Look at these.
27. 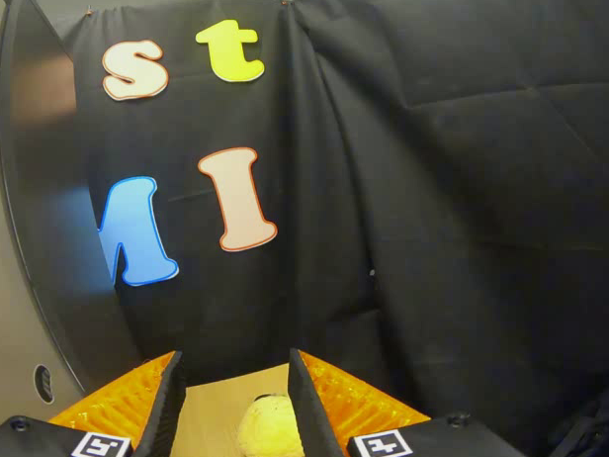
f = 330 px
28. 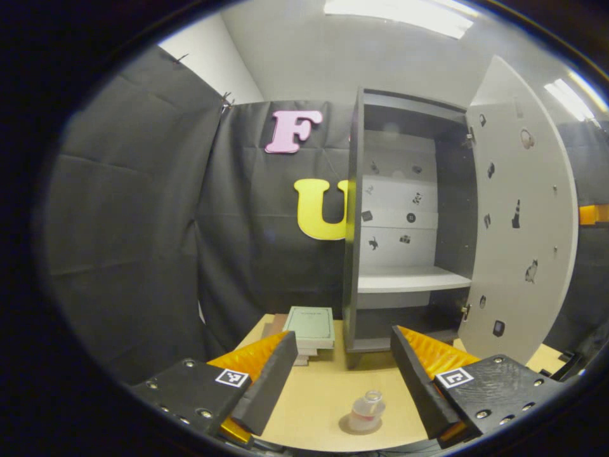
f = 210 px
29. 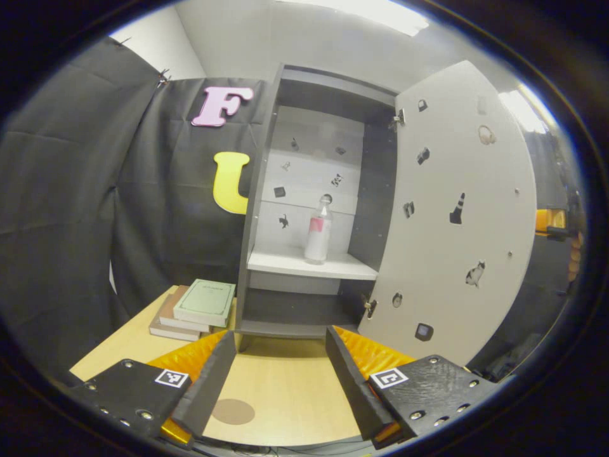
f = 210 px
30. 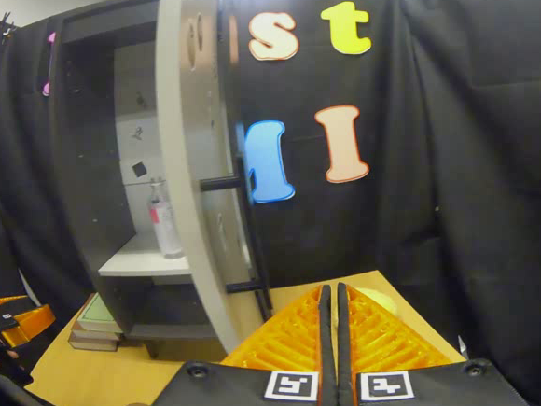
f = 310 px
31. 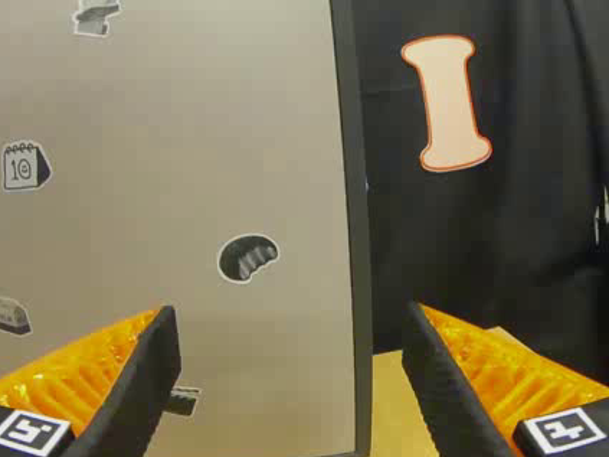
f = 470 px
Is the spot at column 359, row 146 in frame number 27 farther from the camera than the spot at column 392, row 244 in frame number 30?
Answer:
No
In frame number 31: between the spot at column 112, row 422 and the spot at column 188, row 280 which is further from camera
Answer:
The spot at column 188, row 280
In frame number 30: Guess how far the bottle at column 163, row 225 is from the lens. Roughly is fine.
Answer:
62 cm
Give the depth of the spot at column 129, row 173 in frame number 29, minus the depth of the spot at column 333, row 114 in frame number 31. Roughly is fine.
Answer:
36 cm
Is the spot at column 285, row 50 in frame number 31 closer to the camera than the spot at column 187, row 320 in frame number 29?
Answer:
Yes
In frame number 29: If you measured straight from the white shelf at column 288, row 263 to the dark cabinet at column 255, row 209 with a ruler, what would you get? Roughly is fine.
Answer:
18 cm
